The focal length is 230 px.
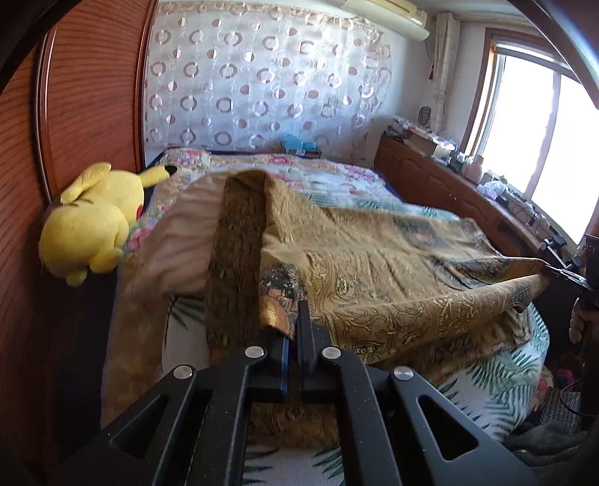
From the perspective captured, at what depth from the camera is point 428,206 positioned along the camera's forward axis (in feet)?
5.183

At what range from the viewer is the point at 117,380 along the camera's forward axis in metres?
0.288

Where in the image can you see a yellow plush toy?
(94, 221)

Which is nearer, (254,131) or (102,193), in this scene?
(102,193)

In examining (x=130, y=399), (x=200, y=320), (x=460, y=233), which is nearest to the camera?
(x=200, y=320)

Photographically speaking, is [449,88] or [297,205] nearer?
[297,205]

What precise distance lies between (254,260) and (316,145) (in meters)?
1.985

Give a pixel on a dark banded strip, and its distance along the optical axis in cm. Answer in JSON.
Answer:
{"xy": [236, 262], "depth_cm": 22.4}

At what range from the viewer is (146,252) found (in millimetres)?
243

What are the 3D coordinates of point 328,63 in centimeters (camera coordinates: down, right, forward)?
(-164.5, 30.3, 151.0)

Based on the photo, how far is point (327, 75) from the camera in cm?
159.1

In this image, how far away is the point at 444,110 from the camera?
5.148 feet

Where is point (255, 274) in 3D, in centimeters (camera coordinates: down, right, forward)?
(2.2, -3.6, 21.9)

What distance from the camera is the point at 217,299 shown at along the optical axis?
188mm

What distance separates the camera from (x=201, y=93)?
149.0 centimetres

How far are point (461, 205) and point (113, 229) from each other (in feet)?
6.002

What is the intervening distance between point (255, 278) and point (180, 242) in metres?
0.099

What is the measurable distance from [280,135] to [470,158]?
5.562 ft

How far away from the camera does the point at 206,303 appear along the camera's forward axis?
181 millimetres
